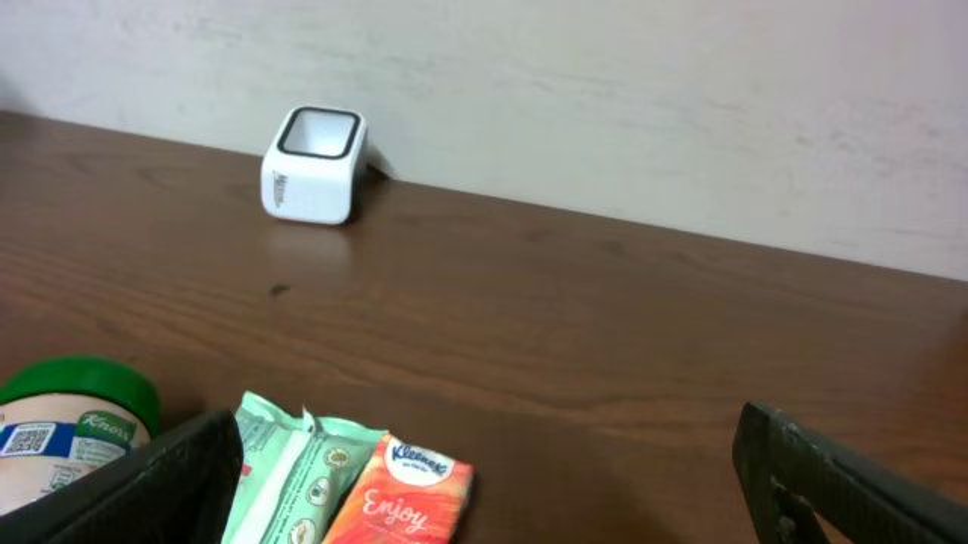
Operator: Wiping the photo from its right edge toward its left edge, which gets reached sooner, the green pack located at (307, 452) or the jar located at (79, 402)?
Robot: the green pack
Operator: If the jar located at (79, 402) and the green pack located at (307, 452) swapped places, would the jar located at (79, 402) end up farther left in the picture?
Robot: no
